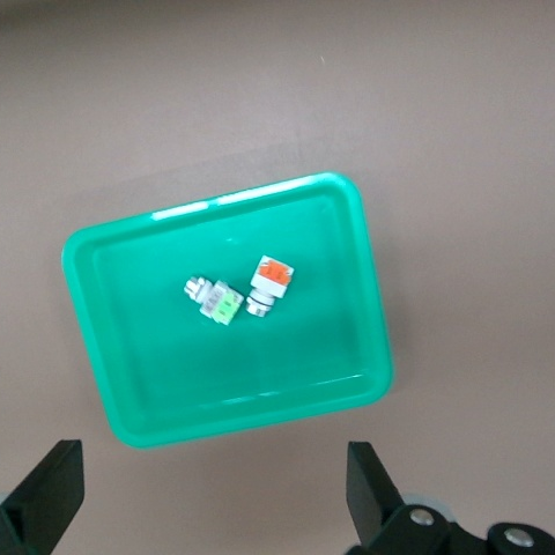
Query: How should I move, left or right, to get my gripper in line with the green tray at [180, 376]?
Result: left
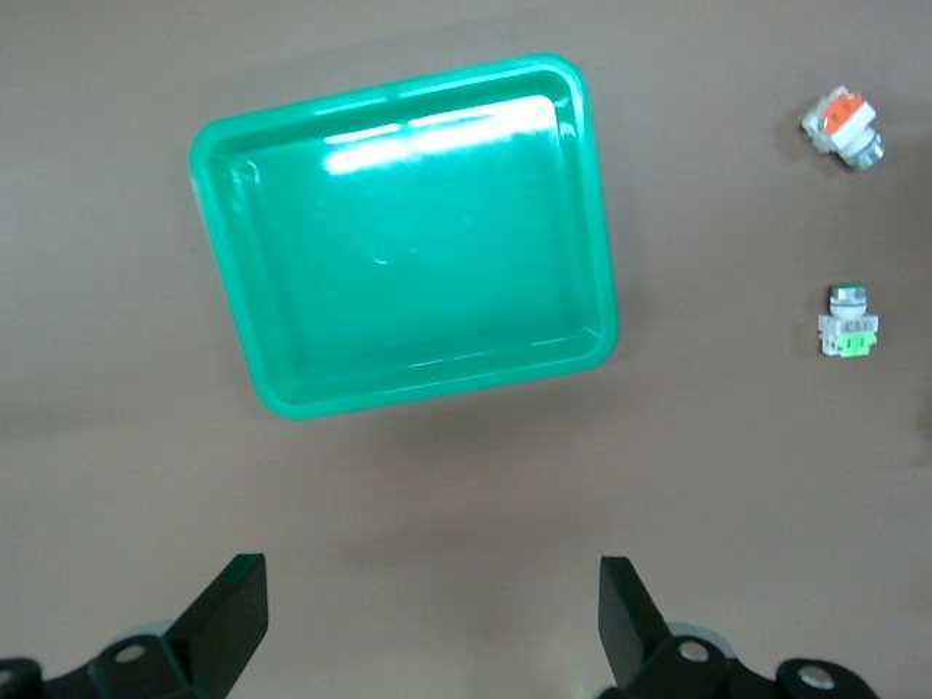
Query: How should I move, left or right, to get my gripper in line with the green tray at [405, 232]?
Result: left
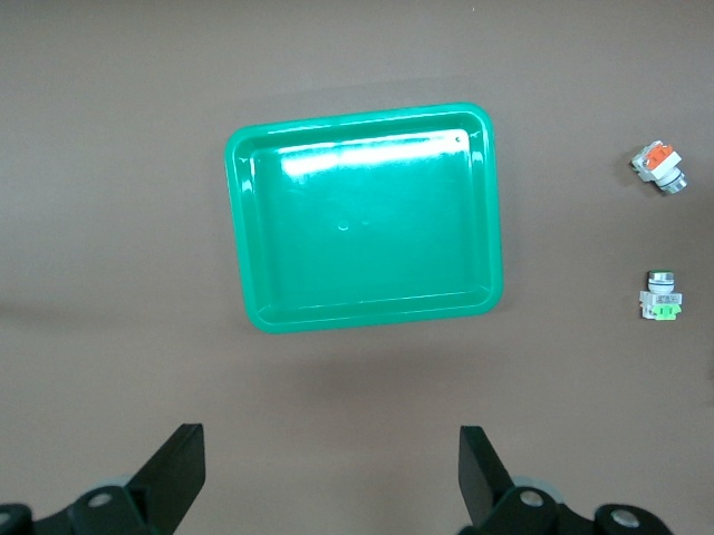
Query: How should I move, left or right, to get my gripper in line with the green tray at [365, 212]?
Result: right
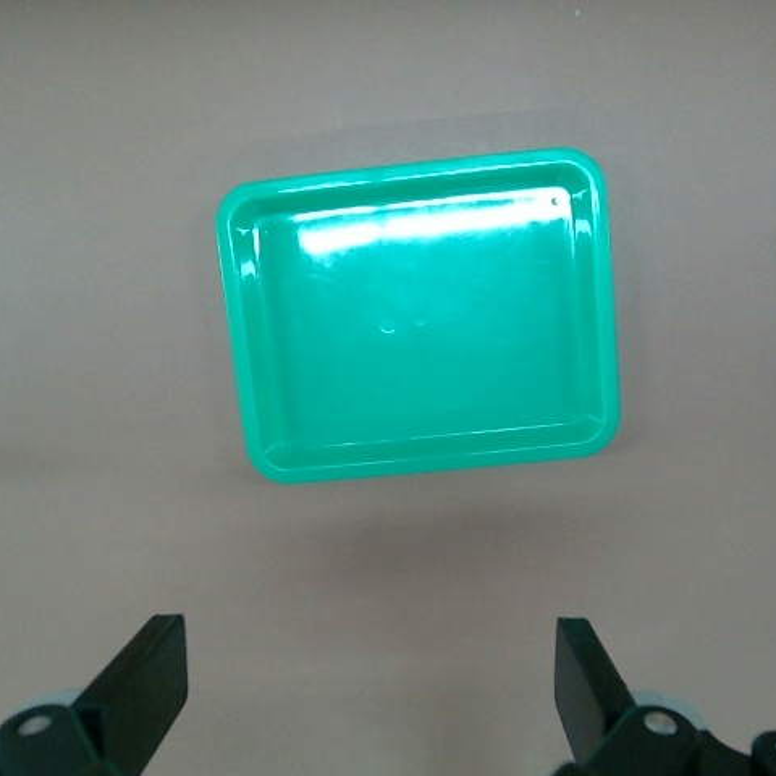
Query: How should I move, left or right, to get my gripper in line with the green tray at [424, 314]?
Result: right
